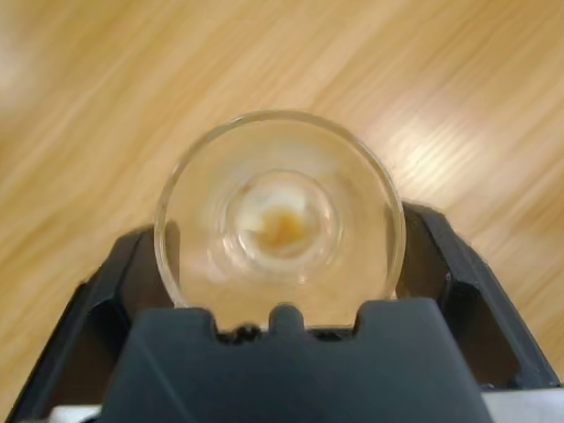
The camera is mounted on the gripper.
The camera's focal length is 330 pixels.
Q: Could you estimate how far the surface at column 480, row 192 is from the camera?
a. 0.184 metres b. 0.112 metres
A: a
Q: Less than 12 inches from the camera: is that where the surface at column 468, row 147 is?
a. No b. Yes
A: b
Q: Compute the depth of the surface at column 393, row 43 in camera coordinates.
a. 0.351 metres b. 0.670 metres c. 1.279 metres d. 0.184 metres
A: d
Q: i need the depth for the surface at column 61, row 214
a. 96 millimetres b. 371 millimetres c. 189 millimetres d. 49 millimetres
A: c
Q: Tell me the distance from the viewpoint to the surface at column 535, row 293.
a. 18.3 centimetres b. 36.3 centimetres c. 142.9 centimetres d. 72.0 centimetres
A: a
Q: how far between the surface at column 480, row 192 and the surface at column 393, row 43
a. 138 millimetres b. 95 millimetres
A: b
